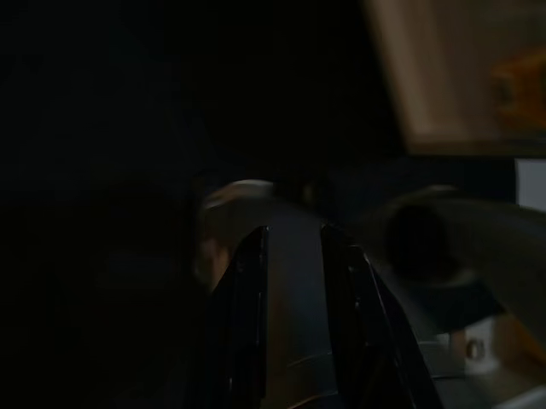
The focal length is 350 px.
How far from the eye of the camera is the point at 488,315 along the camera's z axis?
0.831 m

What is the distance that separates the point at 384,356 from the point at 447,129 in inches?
22.37

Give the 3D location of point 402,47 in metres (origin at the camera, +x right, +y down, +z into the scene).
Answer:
(0.202, -0.250, 0.551)

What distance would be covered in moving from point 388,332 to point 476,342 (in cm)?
94.3

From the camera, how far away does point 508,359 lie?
86.2 centimetres

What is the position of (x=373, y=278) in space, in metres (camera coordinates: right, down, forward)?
(0.023, 0.018, 0.083)

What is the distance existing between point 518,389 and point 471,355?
0.107 meters

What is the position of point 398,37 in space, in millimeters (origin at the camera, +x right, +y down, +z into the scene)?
(193, -261, 540)

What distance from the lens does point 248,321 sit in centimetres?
7.3

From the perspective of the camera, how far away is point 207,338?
71mm

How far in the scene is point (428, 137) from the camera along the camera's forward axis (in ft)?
1.966

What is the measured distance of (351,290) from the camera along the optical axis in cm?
8.1

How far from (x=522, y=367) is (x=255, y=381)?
41.27 inches

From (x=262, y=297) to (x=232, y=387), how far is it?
0.020 metres

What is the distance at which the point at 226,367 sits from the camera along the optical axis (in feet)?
0.215

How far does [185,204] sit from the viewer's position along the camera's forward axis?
0.611 meters

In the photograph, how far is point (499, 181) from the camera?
805 millimetres
